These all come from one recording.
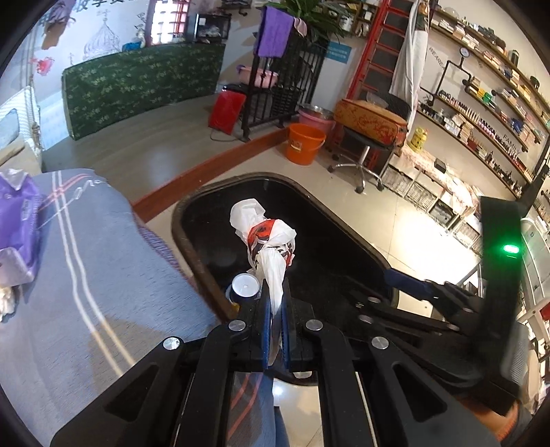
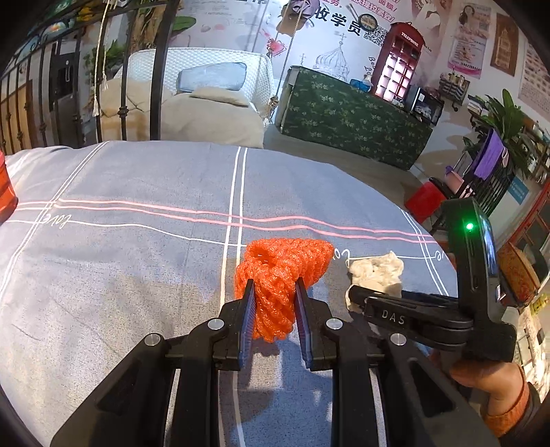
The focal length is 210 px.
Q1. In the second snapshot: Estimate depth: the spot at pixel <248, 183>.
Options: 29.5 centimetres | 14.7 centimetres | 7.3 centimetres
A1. 29.5 centimetres

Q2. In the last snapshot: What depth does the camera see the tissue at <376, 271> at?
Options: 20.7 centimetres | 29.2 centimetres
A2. 20.7 centimetres

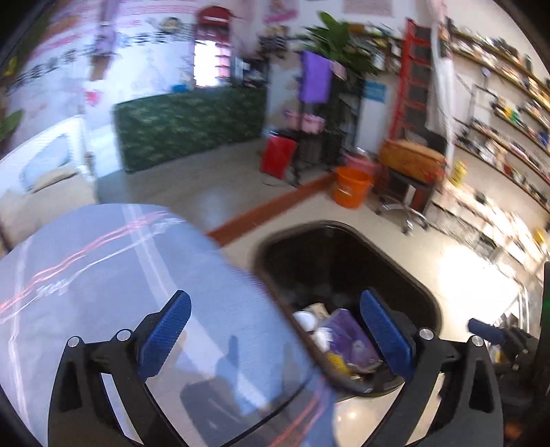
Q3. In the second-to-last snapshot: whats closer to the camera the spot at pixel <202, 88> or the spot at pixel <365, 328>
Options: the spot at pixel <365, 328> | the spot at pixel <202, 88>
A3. the spot at pixel <365, 328>

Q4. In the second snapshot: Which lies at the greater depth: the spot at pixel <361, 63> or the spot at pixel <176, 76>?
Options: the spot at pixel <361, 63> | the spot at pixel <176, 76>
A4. the spot at pixel <361, 63>

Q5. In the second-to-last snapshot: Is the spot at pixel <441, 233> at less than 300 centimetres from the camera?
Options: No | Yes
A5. Yes

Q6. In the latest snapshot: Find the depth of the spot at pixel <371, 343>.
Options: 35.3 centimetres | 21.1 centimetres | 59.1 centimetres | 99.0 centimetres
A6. 35.3 centimetres

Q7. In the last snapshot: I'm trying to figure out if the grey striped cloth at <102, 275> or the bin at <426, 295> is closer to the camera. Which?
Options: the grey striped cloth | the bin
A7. the grey striped cloth

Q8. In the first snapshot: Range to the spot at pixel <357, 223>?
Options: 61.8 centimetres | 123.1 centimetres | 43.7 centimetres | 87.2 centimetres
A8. 123.1 centimetres

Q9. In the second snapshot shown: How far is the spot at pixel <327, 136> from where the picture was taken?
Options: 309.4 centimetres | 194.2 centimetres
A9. 194.2 centimetres

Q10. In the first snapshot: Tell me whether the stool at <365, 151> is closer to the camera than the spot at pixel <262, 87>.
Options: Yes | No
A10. No

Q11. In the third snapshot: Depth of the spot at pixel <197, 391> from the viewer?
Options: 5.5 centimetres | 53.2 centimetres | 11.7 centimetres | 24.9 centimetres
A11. 11.7 centimetres

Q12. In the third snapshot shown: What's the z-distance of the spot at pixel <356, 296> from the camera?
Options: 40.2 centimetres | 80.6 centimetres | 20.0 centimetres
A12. 40.2 centimetres

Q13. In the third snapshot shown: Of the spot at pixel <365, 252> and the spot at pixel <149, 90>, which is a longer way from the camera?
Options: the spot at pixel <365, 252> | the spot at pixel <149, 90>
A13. the spot at pixel <149, 90>

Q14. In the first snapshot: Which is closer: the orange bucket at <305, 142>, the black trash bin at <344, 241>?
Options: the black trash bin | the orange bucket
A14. the black trash bin

